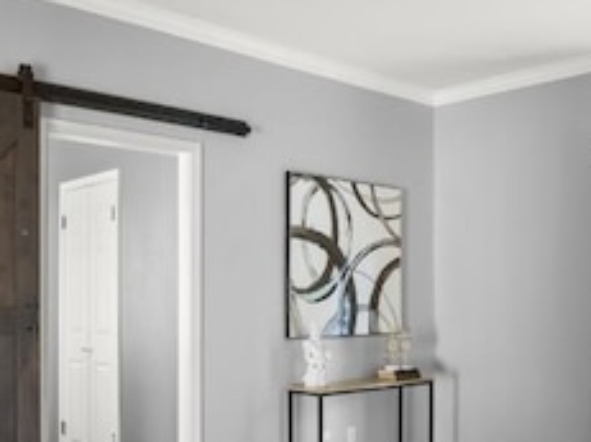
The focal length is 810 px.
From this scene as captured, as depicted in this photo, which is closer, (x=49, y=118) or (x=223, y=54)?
(x=49, y=118)

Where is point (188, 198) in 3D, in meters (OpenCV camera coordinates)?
(-0.58, -0.12, 4.52)

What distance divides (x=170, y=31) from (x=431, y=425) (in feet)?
9.52

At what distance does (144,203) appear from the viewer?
17.2 ft

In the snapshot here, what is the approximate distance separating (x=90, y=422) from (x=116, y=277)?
109 cm

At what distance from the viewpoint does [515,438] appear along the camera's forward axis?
16.8 ft

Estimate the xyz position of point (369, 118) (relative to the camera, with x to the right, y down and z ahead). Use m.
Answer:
(0.51, -0.67, 5.47)

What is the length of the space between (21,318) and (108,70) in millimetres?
1312

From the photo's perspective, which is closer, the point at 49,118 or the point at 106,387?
the point at 49,118

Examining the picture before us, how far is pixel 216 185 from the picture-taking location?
4600mm

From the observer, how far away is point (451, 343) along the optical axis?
561 cm

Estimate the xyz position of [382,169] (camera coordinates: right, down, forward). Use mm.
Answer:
(600, -337, 5501)

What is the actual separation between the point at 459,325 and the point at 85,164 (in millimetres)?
2897

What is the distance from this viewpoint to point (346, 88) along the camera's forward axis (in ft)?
17.5

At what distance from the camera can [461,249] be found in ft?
18.4

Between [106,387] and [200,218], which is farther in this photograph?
[106,387]

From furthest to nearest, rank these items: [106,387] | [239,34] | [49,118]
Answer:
[106,387] → [239,34] → [49,118]

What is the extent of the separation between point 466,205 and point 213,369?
219 centimetres

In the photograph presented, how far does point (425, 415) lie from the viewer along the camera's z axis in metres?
5.62

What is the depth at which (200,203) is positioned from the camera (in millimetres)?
4517

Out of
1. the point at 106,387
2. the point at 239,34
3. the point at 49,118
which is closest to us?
the point at 49,118

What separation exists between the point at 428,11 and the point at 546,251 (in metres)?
1.78

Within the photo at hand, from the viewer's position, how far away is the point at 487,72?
5.34 meters
